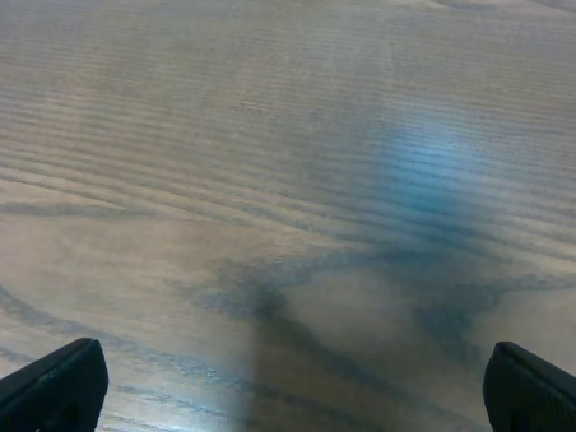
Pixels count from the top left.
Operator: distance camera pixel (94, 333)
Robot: roughly 20.5 centimetres
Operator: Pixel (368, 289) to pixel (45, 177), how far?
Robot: roughly 19.6 centimetres
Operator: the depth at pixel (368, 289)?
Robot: roughly 20.5 centimetres
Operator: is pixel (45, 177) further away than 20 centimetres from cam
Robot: yes
